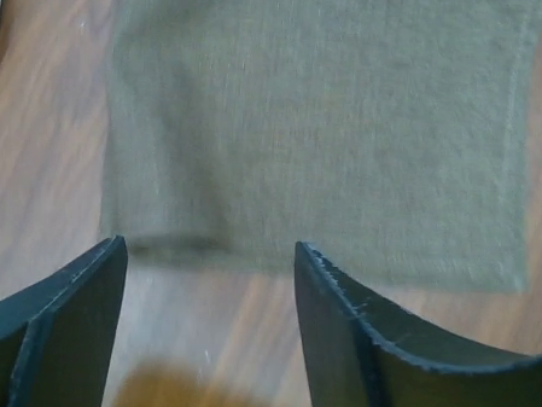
Where along the depth axis is the spot at column 494, row 338, counting from the camera? Give it in m.
=> 0.282 meters
Which object has the greater depth, the spot at column 15, row 21 or the spot at column 112, row 300?
=> the spot at column 15, row 21
Say whether the spot at column 507, row 52 is located less than 0.5 meters from the camera that shot this. (Y/N)
=> Y
What's the depth to the spot at column 103, row 82? Give it in m.
=> 0.260 meters
Tell me the distance from the viewpoint to the spot at column 12, row 254. Give it in m.
=> 0.257 meters
In the actual world, the spot at column 15, row 21 is how far from the spot at column 507, row 52? Give it in m.
=> 0.288 meters
